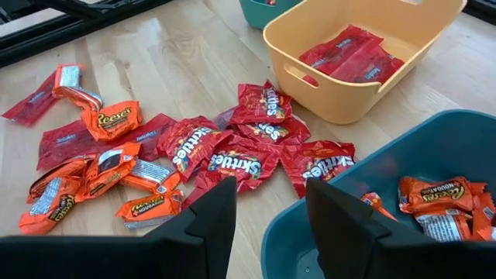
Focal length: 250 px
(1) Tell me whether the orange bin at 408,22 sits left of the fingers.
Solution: No
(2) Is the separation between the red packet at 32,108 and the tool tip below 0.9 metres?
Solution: Yes
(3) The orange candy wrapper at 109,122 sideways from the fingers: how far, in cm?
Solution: Left 19.0 centimetres
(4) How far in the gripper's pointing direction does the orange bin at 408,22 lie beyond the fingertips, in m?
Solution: 0.267 metres
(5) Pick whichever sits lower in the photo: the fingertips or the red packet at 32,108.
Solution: The fingertips
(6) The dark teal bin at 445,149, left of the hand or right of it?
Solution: Right
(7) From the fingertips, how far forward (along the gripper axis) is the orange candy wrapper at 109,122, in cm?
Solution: 21.3 centimetres
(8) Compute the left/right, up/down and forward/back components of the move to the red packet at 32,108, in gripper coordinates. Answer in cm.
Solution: Left 34.0 centimetres, down 3.1 centimetres, forward 27.5 centimetres
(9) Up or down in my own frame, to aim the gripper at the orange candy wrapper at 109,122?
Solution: Down
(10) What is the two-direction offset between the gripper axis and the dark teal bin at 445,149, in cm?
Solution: Right 15.8 centimetres, down 2.7 centimetres
